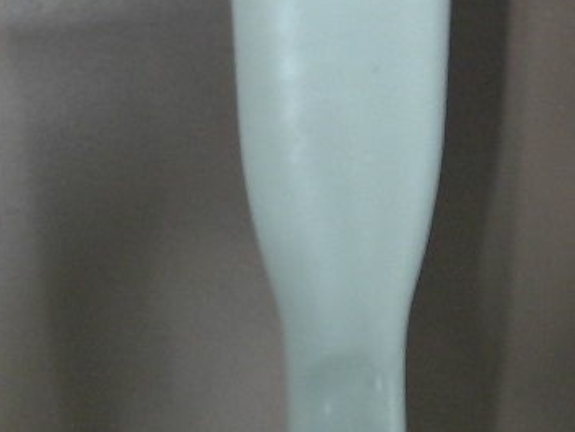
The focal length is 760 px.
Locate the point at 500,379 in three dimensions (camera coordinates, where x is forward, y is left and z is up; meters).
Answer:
(0.205, -0.059, -0.045)

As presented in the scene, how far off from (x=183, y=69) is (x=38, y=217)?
5.6 cm

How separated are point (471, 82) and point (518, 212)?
0.119 ft

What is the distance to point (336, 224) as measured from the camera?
148 millimetres

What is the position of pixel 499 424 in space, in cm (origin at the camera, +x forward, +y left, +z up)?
(20.7, -5.9, -5.8)

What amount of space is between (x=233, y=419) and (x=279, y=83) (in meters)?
0.10

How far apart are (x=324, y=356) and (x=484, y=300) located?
7.1 centimetres

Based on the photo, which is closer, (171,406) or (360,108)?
(360,108)

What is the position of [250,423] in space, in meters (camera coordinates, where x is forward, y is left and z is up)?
(0.212, 0.011, -0.059)

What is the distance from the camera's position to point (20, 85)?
0.20 metres

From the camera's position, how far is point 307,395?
0.486ft

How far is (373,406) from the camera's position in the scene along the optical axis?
0.478 feet

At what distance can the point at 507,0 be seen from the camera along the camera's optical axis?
0.628 feet

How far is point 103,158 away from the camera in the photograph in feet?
0.67

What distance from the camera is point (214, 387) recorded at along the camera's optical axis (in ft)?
0.69

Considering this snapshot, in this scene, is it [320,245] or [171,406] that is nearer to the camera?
[320,245]

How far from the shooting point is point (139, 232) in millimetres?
205

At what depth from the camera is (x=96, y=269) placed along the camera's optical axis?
0.21 m

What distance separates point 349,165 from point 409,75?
21mm

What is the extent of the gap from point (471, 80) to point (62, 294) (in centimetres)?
12.3

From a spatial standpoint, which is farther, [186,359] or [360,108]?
[186,359]
